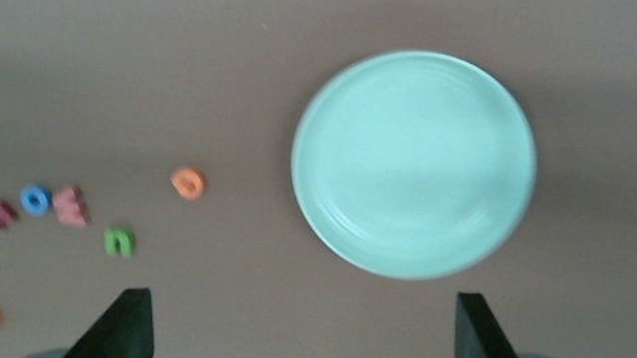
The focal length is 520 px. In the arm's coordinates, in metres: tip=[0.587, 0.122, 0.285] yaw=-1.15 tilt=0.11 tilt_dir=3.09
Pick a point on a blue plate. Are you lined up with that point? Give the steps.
Blue plate: pixel (414, 150)
Spot straight below the gripper: (343, 115)
Offset right in the picture ≈ 0.060 m
Offset up in the picture ≈ -0.031 m
Picture right, in the arm's axes = (cos(yaw), sin(yaw)) = (cos(-1.15), sin(-1.15)) = (0.408, -0.913)
Picture up, in the arm's axes = (-sin(yaw), cos(yaw)) = (0.913, 0.408)
Move = offset right × picture right + offset up × picture up = 0.060 × (0.408, -0.913) + (-0.031) × (0.913, 0.408) = (-0.004, -0.067) m
Goal = tip + move = (0.587, 0.122) + (-0.004, -0.067) = (0.583, 0.055) m
Distance to move = √((-0.004)² + (-0.067)²) = 0.067 m
Lined up (within 0.02 m)? 0.067 ≥ 0.02, so no
